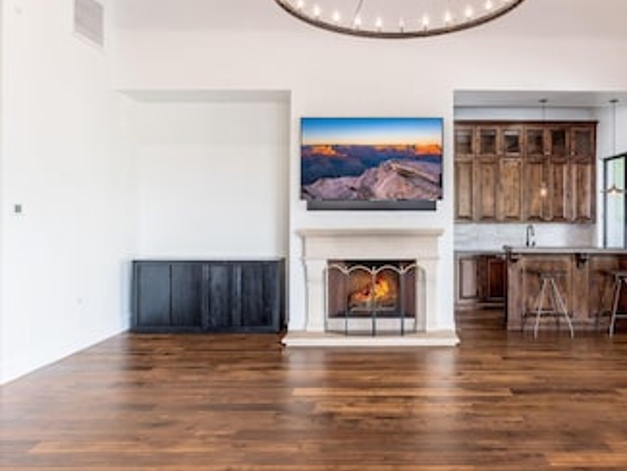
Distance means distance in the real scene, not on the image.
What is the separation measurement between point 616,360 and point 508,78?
10.6 ft

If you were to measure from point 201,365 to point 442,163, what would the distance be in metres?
3.31

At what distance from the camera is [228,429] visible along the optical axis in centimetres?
371

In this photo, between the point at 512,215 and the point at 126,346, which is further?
the point at 512,215

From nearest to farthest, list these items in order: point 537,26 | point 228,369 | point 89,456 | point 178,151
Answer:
point 89,456 → point 228,369 → point 537,26 → point 178,151

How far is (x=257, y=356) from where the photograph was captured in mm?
5723

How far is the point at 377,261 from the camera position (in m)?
6.57

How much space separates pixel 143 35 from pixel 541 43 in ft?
14.9

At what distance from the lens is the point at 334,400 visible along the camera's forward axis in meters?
4.20

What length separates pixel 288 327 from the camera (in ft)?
22.3

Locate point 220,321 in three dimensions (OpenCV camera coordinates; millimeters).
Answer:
(-1044, 996, 6946)

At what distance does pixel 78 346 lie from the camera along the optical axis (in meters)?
6.05

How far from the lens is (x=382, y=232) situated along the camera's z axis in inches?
251

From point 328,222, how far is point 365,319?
3.99 feet

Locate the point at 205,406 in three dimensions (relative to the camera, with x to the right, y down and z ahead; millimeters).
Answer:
(-731, 1190, 4195)

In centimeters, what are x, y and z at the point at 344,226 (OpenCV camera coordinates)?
(38, -10, 661)

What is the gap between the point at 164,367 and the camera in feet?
17.6

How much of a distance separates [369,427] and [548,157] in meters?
6.39

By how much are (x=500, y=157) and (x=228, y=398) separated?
6041 mm

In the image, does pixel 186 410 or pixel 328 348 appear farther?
pixel 328 348

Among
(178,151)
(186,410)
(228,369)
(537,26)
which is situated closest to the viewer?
(186,410)

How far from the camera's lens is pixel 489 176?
342 inches

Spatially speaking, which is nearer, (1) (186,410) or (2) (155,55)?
(1) (186,410)
